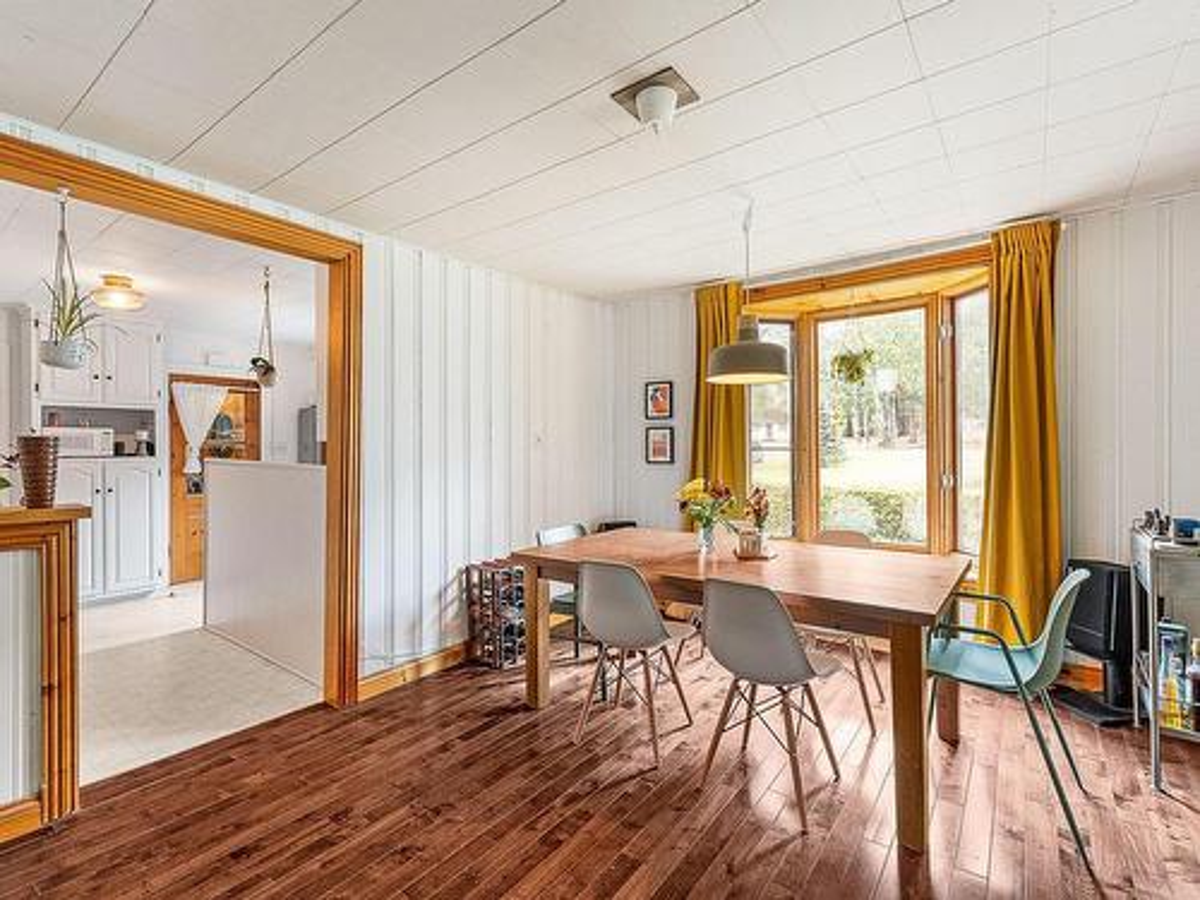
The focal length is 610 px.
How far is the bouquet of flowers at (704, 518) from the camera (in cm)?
295.1
